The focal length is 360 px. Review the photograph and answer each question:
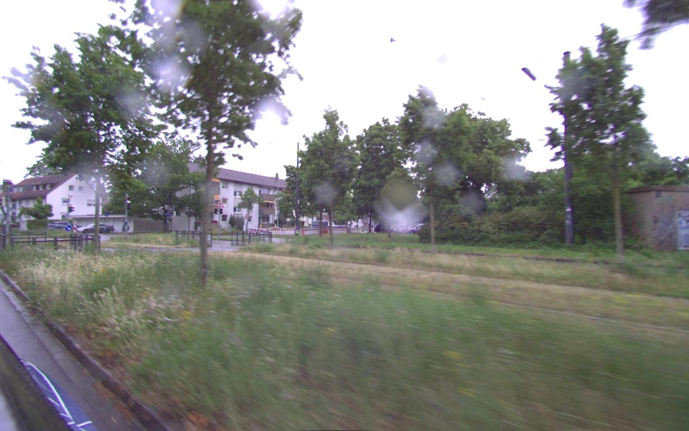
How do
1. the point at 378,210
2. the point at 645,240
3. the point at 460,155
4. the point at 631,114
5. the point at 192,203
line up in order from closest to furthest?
the point at 631,114 → the point at 460,155 → the point at 645,240 → the point at 192,203 → the point at 378,210

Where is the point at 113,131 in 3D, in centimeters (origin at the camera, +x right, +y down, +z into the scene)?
(-672, -238, 1064)

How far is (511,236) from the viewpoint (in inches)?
893

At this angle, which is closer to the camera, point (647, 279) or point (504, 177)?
point (647, 279)

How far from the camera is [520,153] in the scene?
25755 millimetres

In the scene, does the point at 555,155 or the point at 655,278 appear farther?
the point at 555,155

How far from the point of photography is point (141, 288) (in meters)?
11.6

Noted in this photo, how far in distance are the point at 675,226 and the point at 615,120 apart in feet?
42.4

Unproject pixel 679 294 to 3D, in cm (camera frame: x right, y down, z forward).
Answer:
(735, 169, 775)

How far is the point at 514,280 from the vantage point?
10.1 meters

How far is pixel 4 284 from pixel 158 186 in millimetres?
41504

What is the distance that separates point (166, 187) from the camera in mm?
46665

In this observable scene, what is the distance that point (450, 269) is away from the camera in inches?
460

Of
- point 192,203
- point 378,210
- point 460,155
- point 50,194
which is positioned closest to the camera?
point 460,155

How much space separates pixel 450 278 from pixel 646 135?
6.47 meters

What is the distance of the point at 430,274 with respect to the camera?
10980 millimetres

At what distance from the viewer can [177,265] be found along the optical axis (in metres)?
7.77

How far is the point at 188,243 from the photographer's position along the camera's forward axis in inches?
924

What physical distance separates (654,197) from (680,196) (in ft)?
4.95

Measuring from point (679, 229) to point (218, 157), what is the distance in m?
23.0

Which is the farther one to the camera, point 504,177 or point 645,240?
point 504,177

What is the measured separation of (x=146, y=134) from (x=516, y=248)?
707 inches

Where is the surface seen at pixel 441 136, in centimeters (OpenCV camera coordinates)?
(390, -290, 1367)
